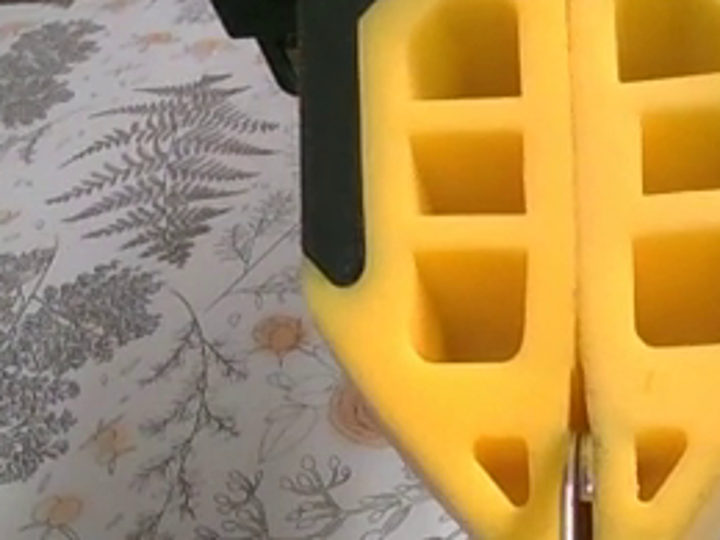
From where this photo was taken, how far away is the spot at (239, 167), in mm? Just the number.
489
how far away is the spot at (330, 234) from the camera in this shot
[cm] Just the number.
10.0
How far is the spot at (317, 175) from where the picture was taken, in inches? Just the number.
4.0
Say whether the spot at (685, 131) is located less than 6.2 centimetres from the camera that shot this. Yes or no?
No
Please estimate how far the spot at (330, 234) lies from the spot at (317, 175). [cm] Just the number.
0.6
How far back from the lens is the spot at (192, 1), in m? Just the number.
0.645
